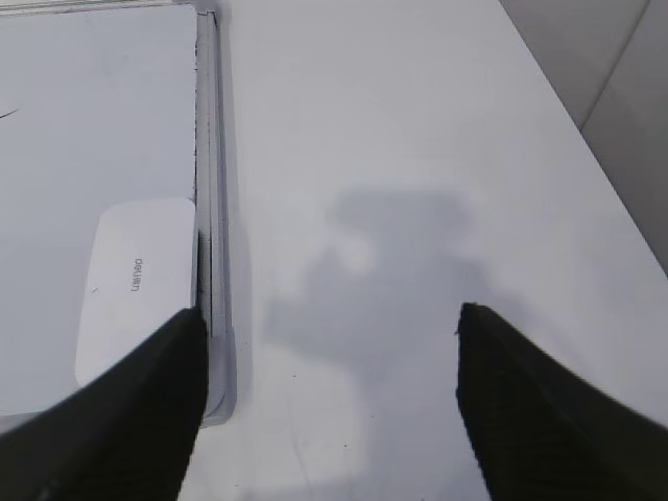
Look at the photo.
Tell me the distance from the camera to the point at <357, 82>. Roughly is fine. Don't use digits.
Answer: Forty-eight centimetres
From this vantage point, how far off is the point at <594, 64>? Roughly is fine. Don't use digits.
Answer: Seventy-four centimetres
Are the camera and the point at <40, 141> less than 70 centimetres apart? (yes/no)
Answer: Yes
Please determine how far apart the point at <40, 141> and the point at <594, 64> are. Roughly is fine. Don't use digits.
Answer: Seventy-one centimetres
What's the camera's distance to the point at <109, 56>? Roughly is fine. Don't use digits.
Answer: Fifty centimetres
From the camera's point of view, is the point at <462, 162> or the point at <399, 15> farther away?
Answer: The point at <399, 15>
From the point at <399, 15>, how far is the point at <462, 162>? Roughly is fine. Don't use digits.
Answer: Twenty-two centimetres
What distance separates the point at <357, 82> from the point at <109, 56>? Roughly is fine. Don't use digits.
Answer: Twenty-four centimetres
